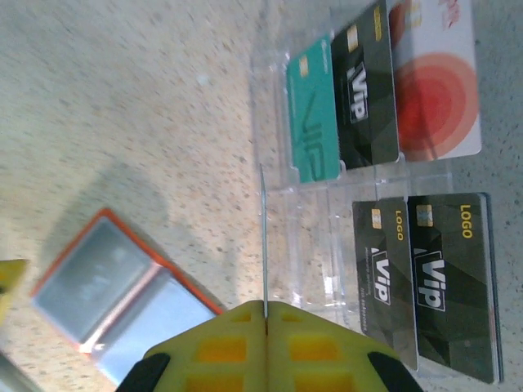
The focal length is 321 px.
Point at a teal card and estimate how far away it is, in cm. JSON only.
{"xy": [310, 123], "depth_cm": 20.4}
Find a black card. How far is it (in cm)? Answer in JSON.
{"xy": [368, 89], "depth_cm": 17.3}
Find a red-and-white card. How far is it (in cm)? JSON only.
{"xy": [433, 81], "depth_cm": 15.7}
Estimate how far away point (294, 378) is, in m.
0.06
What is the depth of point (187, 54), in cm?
25.9
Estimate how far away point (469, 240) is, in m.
0.15
